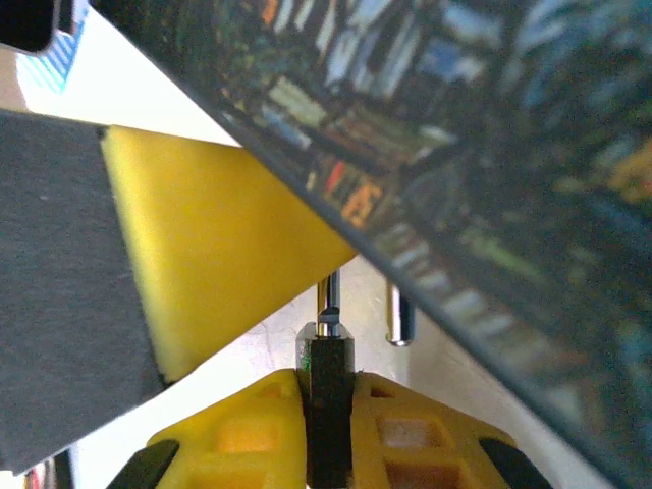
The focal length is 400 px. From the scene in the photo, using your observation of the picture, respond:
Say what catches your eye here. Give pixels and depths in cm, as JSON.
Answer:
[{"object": "padlock", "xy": [325, 334], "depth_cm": 8.2}]

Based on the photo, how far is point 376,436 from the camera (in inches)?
2.52

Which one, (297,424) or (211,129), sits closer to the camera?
(297,424)

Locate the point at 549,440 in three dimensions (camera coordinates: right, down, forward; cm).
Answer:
(4.9, 4.2, 8.5)

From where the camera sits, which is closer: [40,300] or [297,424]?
[40,300]

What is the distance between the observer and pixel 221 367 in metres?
0.17

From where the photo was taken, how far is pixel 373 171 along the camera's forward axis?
42mm

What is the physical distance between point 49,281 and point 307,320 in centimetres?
9.7

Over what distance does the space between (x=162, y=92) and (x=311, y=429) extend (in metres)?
0.22

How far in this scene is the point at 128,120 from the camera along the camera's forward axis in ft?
0.88

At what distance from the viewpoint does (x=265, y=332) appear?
15.3cm

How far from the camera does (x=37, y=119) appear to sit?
0.154 ft

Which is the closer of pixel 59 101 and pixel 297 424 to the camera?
pixel 297 424

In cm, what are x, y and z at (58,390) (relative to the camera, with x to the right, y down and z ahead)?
(-3.4, 1.9, 5.1)

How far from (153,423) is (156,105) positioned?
0.18m

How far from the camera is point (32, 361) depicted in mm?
50

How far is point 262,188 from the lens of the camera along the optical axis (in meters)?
0.06

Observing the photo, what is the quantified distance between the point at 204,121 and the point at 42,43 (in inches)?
3.87
